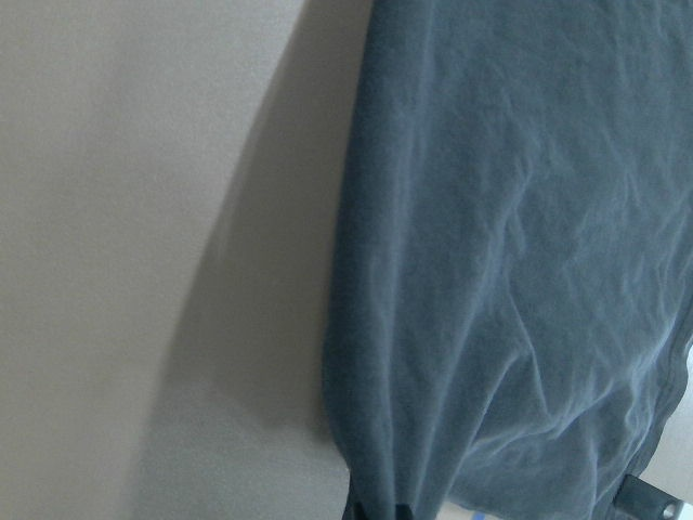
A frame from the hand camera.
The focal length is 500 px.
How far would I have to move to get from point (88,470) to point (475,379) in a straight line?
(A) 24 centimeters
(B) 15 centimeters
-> B
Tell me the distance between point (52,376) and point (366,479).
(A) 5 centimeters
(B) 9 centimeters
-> B
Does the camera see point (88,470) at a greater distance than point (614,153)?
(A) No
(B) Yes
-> A
